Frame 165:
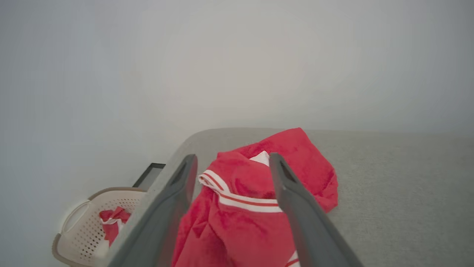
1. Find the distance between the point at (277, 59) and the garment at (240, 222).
As the crow flies, the point at (277, 59) to the garment at (240, 222) is 453 millimetres.
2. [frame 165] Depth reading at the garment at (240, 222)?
In camera coordinates, the garment at (240, 222) has a depth of 206 millimetres.
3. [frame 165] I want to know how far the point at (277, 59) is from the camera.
Along the camera's viewing axis, the point at (277, 59) is 519 millimetres out.
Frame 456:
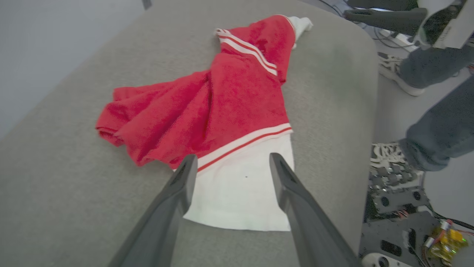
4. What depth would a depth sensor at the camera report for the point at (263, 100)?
Judging by eye, the point at (263, 100) is 258 millimetres from the camera.
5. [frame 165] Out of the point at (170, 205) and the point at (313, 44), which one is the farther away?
For the point at (170, 205) versus the point at (313, 44), the deeper object is the point at (313, 44).
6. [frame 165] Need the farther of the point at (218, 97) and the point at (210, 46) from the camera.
Of the point at (218, 97) and the point at (210, 46), the one farther from the camera is the point at (218, 97).
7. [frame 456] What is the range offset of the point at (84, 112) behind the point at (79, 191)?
The depth gap between the point at (79, 191) and the farther point at (84, 112) is 55 millimetres.
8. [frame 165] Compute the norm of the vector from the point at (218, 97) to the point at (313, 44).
The distance of the point at (218, 97) from the point at (313, 44) is about 327 millimetres.
